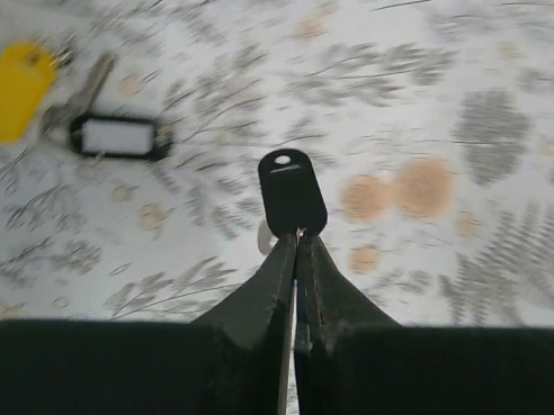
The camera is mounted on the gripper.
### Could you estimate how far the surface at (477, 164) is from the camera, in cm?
27.3 cm

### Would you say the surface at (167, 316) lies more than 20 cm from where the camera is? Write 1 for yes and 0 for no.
1

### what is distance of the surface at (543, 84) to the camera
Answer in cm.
27.3 cm

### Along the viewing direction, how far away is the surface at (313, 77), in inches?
9.3 in

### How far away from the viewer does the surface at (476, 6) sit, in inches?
9.9 in

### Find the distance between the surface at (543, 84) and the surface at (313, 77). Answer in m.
0.160 m

